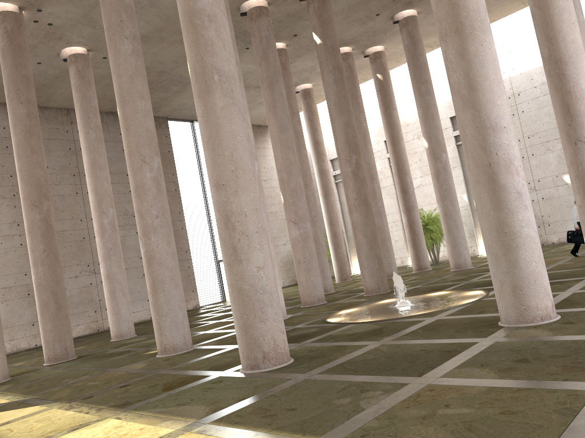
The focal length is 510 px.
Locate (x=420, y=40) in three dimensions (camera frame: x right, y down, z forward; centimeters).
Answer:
(509, -712, 2022)

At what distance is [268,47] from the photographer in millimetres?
17164

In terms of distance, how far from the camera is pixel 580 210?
1046 centimetres

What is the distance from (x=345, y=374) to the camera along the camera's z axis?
6.59 m

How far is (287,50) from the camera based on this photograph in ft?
69.7

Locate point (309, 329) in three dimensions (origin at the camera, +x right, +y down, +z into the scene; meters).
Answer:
(0.39, 2.46, 11.22)

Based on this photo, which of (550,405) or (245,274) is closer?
(550,405)

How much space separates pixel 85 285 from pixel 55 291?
8.98 metres

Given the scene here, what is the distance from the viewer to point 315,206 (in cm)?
2060

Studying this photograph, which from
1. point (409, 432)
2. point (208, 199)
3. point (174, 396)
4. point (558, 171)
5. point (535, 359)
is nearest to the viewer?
point (409, 432)

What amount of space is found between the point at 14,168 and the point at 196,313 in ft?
32.8

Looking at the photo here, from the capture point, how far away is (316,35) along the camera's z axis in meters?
17.0

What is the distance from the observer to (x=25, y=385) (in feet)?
35.8

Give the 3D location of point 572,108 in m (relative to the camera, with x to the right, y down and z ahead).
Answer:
(5.71, -2.25, 10.32)

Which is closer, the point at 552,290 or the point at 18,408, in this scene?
the point at 18,408

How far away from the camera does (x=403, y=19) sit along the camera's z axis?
2036cm

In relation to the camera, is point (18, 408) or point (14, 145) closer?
point (18, 408)

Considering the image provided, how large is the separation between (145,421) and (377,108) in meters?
25.9

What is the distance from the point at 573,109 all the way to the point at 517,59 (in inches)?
610

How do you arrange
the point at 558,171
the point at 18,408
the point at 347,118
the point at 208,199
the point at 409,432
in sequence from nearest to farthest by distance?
the point at 409,432 → the point at 18,408 → the point at 347,118 → the point at 558,171 → the point at 208,199

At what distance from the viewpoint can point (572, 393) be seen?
4411 millimetres

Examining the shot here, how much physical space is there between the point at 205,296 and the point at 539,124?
18783 millimetres

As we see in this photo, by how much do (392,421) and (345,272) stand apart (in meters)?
21.4
